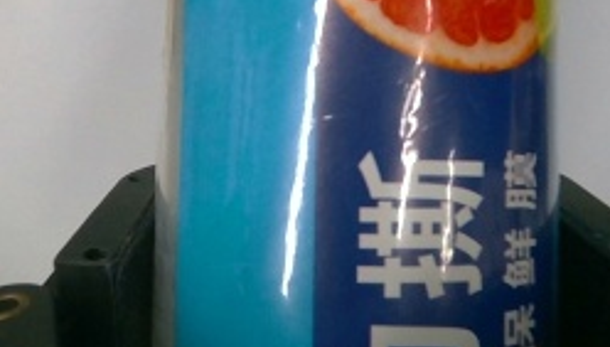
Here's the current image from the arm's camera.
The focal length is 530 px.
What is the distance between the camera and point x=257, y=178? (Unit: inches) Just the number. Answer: 2.4
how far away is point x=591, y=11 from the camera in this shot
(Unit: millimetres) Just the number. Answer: 229
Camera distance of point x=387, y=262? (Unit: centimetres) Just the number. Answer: 6.0
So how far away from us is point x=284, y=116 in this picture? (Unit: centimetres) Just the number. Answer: 6.1
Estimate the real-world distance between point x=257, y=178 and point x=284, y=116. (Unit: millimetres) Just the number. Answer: 8
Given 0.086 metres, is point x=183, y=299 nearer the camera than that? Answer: Yes
